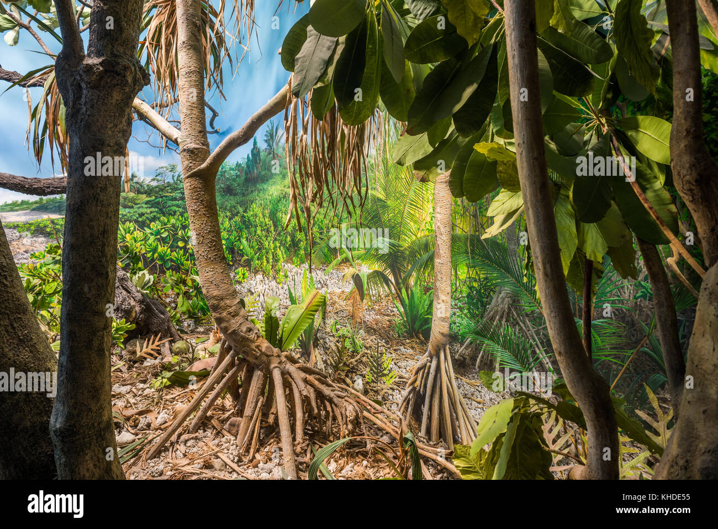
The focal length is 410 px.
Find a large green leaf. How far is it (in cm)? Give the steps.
Position in the image: (368, 80)
Endpoints: (358, 124), (373, 14)
Size in the image = √((373 − 358)² + (124 − 14)²) = 111 px
True size ≈ 27.0 cm
Distance from the camera = focal length × true size / size in the image = 410 × 27.0 / 111 = 99.7 cm
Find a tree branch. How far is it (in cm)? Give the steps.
Position in the image: (241, 135)
Endpoints: (187, 177), (289, 90)
Size in the image = √((289 − 187)² + (177 − 90)²) = 134 px
True size ≈ 66.9 cm
Distance from the camera = focal length × true size / size in the image = 410 × 66.9 / 134 = 204.7 cm
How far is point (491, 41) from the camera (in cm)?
98.1
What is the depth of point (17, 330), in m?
1.151
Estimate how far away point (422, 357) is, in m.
2.553
